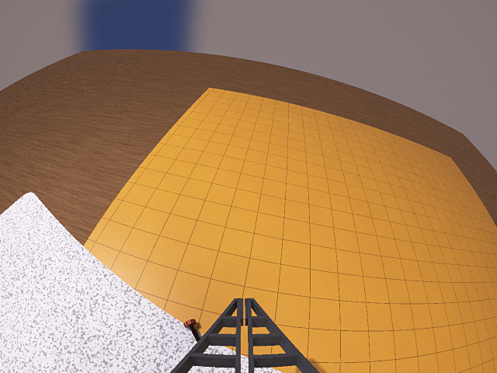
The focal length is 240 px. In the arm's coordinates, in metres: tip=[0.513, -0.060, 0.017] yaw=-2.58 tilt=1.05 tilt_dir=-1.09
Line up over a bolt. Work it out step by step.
Bolt: at (192, 328)
Spot straight below the gripper: (229, 337)
Offset right in the image ~ -0.034 m
Offset up in the image ~ 0.004 m
Image right, in the arm's axes = (cos(yaw), sin(yaw)) = (cos(-2.58), sin(-2.58)) = (-0.846, -0.533)
Image up, in the arm's axes = (-sin(yaw), cos(yaw)) = (0.533, -0.846)
Move = offset right * image right + offset up * image up = -0.034 * (-0.846, -0.533) + 0.004 * (0.533, -0.846) = (0.031, 0.015) m
New position = tip + move = (0.513, -0.060) + (0.031, 0.015) = (0.544, -0.045) m
Length of the move = sqrt(0.031**2 + 0.015**2) = 0.034 m
Lined up to begin with (within 0.02 m)? 0.034 >= 0.02, so no
